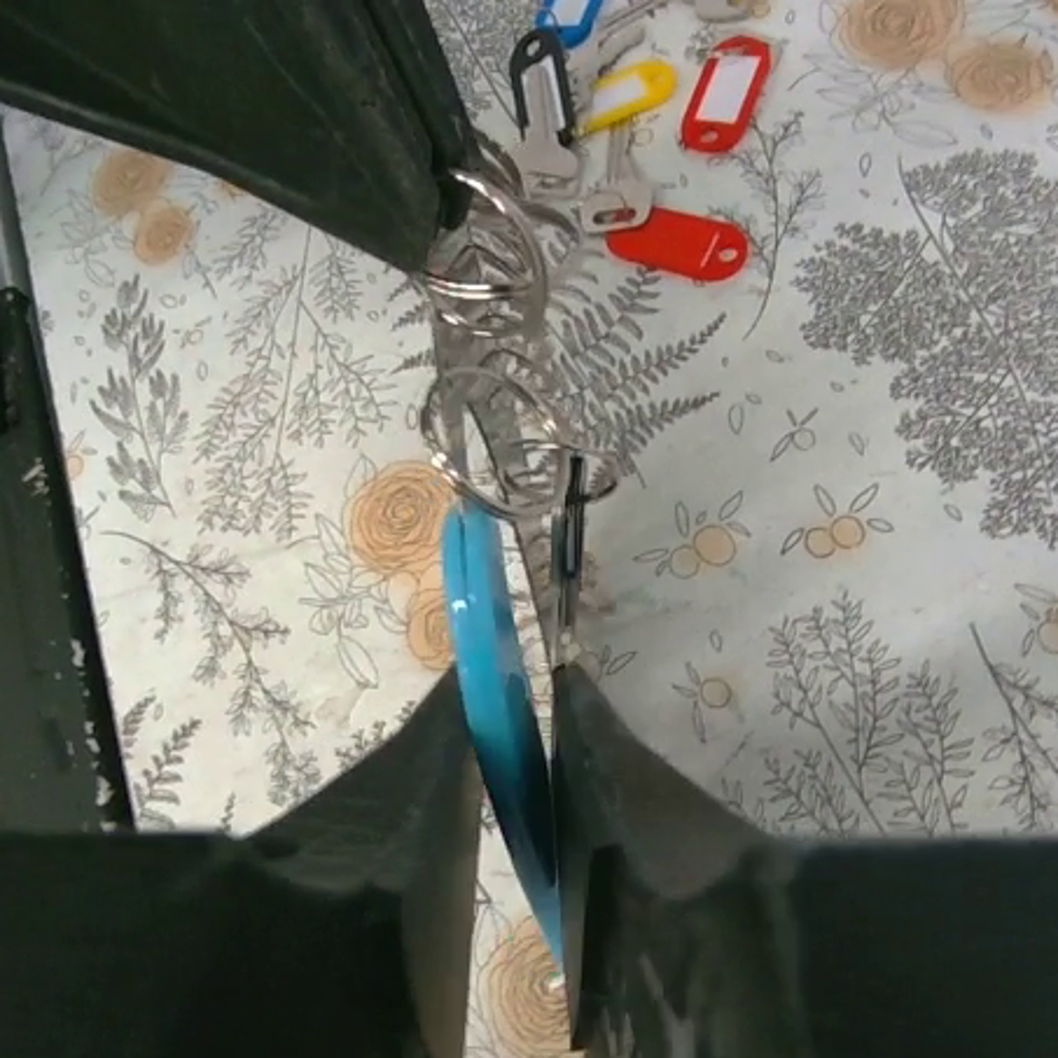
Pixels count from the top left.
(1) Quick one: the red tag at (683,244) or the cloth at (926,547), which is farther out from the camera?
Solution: the red tag
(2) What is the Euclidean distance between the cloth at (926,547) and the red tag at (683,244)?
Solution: 0.126 m
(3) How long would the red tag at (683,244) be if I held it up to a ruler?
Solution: 0.041 m
